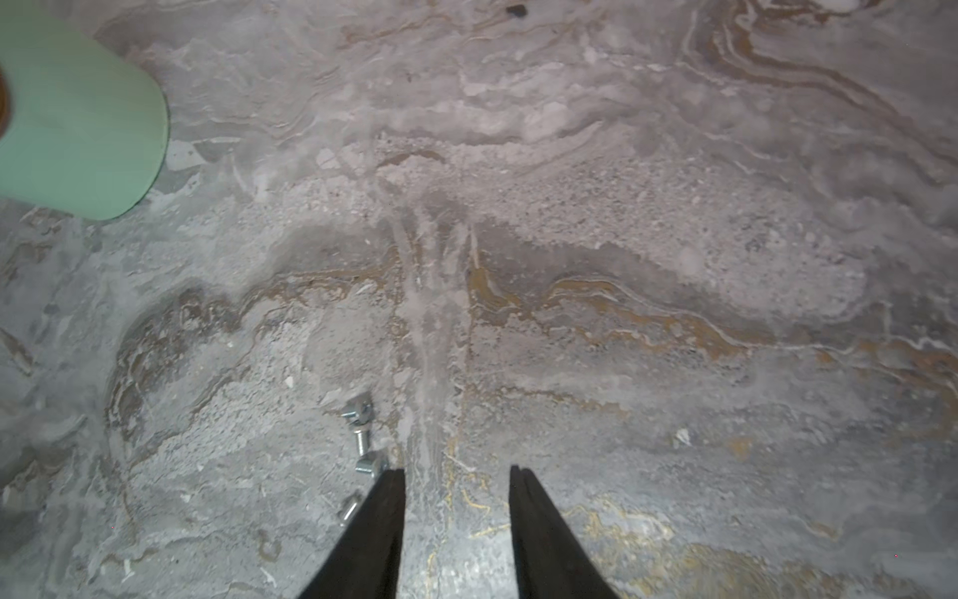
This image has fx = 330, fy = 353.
camera depth of the pale green cup at x=85, y=128 = 18.8 cm
vertical gripper jog to the pale green cup at x=85, y=128 in wrist frame = up: 8.3 cm
the pale green cup at x=85, y=128 side relative to gripper (left/right) = left
